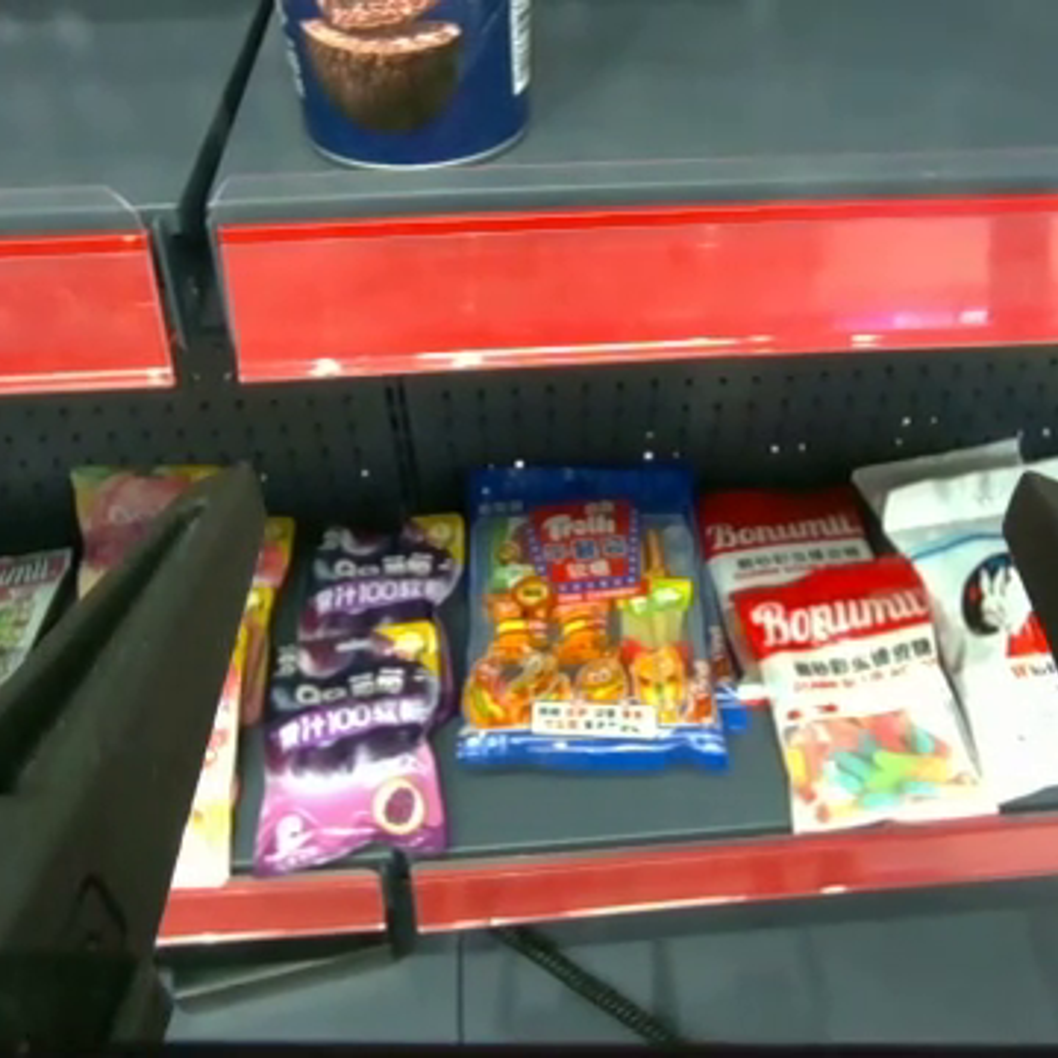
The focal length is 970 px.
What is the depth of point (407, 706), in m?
0.601
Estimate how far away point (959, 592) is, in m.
0.620
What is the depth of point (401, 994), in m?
0.866
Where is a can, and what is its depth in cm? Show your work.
Location: (409, 69)
Opposite edges: (295, 83), (527, 83)
Apparent size = 527 - 295 = 232 px
Actual size ≈ 6.1 cm
Distance from the camera = focal length · actual size / apparent size = 970 · 6.1 / 232 = 25.5 cm
